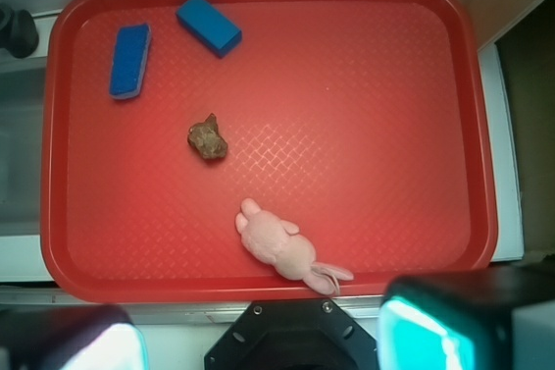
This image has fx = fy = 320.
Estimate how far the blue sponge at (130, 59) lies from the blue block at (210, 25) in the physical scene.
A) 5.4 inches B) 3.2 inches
B
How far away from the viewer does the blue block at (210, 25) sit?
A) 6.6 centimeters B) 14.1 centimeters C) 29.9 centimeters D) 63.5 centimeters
C
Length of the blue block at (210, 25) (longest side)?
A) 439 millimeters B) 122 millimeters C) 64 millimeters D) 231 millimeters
C
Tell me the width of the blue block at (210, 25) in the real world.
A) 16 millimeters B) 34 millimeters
B
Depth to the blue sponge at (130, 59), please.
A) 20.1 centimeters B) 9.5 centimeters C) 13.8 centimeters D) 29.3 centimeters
D
